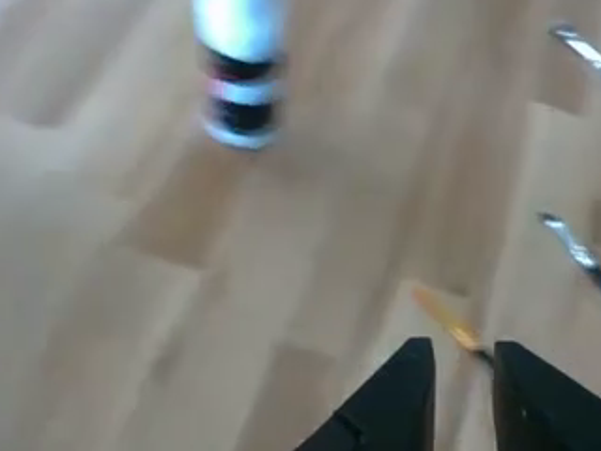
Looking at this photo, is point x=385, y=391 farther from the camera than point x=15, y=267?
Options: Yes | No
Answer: No
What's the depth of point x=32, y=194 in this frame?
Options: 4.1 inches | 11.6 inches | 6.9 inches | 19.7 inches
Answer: 11.6 inches
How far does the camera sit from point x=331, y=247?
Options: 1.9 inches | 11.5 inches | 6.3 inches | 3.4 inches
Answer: 11.5 inches
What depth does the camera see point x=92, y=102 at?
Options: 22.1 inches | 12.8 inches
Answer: 12.8 inches
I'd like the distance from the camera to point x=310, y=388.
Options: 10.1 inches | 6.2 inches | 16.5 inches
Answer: 10.1 inches
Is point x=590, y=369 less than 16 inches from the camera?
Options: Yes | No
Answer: Yes
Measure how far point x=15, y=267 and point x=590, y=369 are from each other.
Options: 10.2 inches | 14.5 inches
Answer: 10.2 inches
